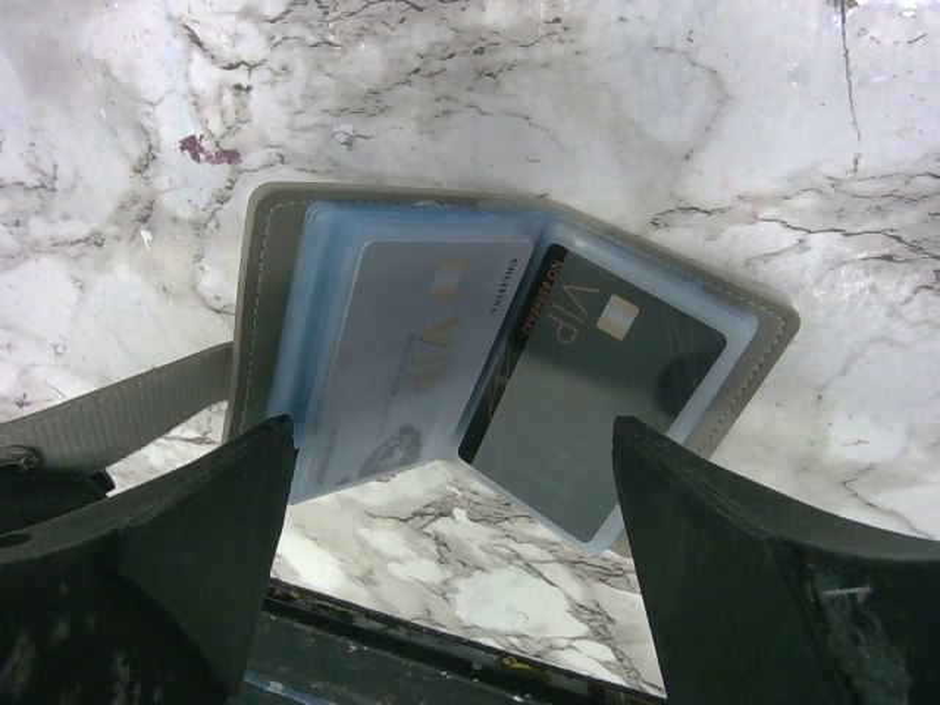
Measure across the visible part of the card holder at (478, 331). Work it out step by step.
Real span ≈ 13.8 cm
Edge pixels: (238, 320), (743, 405)
Apparent span = √((743 - 238)² + (405 - 320)²) = 512 px
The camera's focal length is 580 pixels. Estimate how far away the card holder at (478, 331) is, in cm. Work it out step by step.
Depth = focal length × real span / apparent span = 580 × 13.8 / 512 = 15.6 cm
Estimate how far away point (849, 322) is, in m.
0.154
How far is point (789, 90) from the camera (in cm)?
13.6
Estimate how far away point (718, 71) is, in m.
0.140
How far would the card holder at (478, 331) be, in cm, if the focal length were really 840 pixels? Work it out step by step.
Depth = focal length × real span / apparent span = 840 × 13.8 / 512 = 22.6 cm
